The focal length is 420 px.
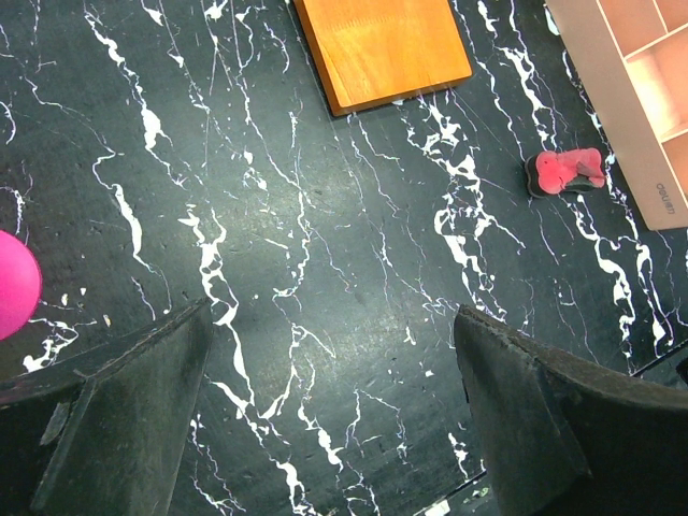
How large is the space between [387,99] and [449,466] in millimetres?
296

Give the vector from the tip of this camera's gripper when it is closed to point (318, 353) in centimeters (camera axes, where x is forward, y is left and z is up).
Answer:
(16.4, 1.1, -4.9)

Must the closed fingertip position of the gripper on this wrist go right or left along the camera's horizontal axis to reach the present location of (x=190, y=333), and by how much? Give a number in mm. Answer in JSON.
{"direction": "left", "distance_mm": 42}

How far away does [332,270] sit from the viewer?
31.9 centimetres

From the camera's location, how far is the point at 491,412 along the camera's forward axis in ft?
0.363

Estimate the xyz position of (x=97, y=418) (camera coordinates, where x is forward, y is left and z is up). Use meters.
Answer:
(0.078, 0.045, -0.030)

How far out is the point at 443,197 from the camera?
1.145ft

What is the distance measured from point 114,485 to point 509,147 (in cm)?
37.6

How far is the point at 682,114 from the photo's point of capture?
389 mm

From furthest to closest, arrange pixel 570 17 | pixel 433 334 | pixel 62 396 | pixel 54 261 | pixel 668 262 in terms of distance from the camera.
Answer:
pixel 668 262 > pixel 570 17 > pixel 433 334 > pixel 54 261 > pixel 62 396

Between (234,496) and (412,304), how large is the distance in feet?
0.622

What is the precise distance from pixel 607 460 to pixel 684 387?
1.559 ft

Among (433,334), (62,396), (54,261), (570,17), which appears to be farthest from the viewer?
(570,17)

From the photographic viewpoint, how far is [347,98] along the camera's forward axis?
1.009 feet

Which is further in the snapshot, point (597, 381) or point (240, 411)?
point (240, 411)

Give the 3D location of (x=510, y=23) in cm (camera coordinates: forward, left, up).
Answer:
(37.8, -15.8, 21.6)

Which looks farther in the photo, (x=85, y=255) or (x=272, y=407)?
(x=272, y=407)

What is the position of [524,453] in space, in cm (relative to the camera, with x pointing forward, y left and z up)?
(9.2, -4.1, -4.2)

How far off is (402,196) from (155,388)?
0.882 ft

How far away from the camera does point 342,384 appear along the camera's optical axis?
1.040ft

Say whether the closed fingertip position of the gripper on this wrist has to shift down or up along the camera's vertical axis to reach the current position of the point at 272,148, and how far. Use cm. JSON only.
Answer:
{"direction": "up", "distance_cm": 10.2}

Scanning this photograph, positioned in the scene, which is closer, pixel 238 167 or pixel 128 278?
pixel 128 278

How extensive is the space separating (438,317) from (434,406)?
0.071 metres

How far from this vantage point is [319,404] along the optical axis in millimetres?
311

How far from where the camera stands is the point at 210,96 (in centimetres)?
30.1

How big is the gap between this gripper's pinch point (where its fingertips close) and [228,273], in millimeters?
167

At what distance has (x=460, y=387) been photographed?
1.131 ft
